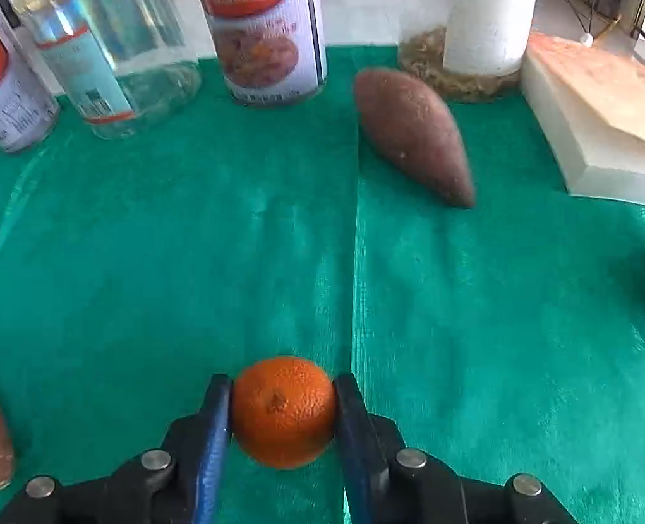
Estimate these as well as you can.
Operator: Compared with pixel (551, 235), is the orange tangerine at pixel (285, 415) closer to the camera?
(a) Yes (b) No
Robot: (a) Yes
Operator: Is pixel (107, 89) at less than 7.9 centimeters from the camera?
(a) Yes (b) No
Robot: (b) No
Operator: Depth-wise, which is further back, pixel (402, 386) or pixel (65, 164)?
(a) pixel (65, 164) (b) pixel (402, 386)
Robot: (a) pixel (65, 164)
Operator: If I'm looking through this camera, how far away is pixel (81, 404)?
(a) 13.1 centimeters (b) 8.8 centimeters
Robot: (a) 13.1 centimeters
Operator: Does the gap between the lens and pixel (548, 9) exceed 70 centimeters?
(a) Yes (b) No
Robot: (b) No
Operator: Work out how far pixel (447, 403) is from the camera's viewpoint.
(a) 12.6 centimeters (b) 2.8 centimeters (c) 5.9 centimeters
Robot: (a) 12.6 centimeters
